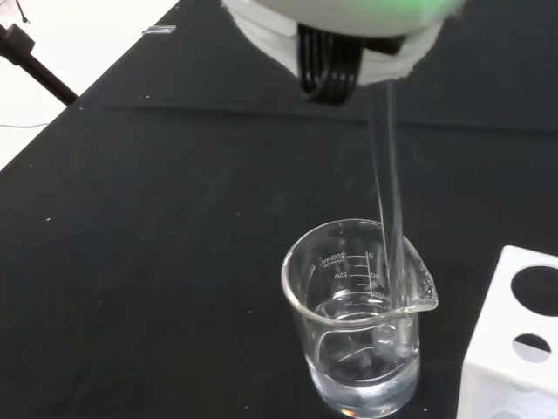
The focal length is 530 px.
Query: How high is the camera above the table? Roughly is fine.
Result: About 12 in.
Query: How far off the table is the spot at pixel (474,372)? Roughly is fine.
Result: About 3 in.
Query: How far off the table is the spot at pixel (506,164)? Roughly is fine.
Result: About 0 in.
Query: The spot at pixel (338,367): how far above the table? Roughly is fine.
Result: About 2 in.
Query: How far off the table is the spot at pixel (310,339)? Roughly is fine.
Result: About 3 in.
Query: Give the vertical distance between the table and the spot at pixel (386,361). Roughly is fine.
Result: About 2 in.
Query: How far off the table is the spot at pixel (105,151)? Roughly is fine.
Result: About 0 in.
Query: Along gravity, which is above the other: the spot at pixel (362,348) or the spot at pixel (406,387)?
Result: The spot at pixel (362,348).
